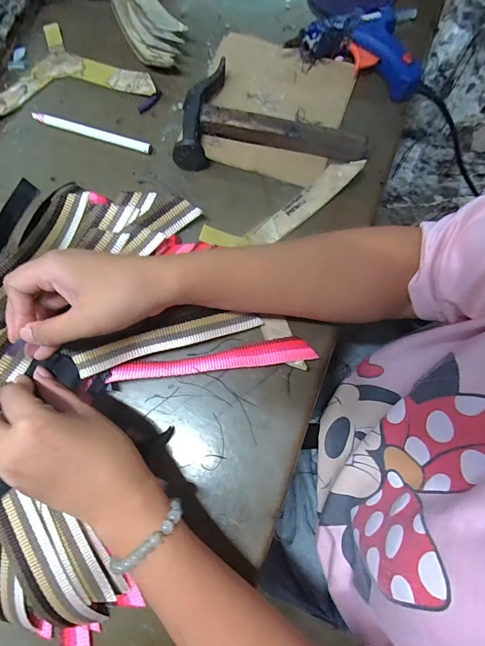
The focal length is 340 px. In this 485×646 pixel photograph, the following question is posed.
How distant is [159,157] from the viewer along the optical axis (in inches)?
15.05

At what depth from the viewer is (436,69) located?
459 mm

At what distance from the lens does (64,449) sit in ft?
0.624

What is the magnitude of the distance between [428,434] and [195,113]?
0.362 metres

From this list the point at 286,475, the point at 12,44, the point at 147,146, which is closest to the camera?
the point at 286,475

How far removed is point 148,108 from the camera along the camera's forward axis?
1.305 feet

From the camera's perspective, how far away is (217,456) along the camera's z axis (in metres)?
0.292

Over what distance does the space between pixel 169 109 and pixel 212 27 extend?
0.410 feet

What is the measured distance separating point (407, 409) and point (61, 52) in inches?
20.69

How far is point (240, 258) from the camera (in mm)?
264

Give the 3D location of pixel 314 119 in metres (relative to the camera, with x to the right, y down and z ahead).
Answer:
(0.072, -0.210, 0.403)

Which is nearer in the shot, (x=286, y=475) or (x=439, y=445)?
(x=439, y=445)

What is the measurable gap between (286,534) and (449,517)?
23.2cm

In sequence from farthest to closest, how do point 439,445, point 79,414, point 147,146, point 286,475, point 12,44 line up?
1. point 12,44
2. point 147,146
3. point 286,475
4. point 439,445
5. point 79,414

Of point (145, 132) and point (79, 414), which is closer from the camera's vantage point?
point (79, 414)

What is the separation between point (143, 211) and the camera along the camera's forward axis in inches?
13.29

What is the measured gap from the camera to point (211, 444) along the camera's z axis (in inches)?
11.61

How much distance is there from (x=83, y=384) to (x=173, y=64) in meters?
0.362

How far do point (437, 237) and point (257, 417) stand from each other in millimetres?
196

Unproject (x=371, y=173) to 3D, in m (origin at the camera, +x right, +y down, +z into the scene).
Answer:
(0.128, -0.147, 0.388)

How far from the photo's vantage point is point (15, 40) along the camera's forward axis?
1.368ft

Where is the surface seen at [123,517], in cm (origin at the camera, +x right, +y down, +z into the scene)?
(-7.5, 12.3, 19.5)

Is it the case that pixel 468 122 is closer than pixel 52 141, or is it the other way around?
pixel 52 141
